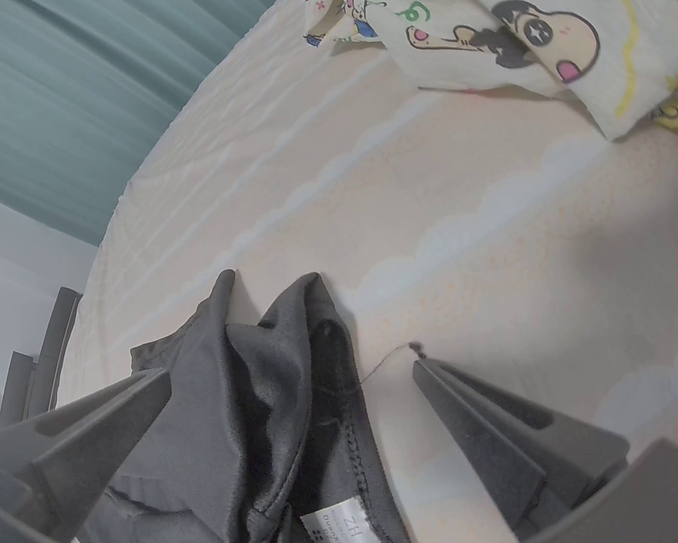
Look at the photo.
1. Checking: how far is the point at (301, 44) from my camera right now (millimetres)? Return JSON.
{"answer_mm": 270}
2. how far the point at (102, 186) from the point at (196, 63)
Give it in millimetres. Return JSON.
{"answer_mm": 1185}
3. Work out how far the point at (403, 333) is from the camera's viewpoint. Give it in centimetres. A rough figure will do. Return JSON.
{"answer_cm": 10}
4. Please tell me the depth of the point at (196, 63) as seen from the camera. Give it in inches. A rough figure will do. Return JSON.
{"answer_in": 37}
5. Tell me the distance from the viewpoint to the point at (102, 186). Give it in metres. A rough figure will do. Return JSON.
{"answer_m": 1.37}
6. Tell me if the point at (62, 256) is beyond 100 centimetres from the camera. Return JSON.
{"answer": true}
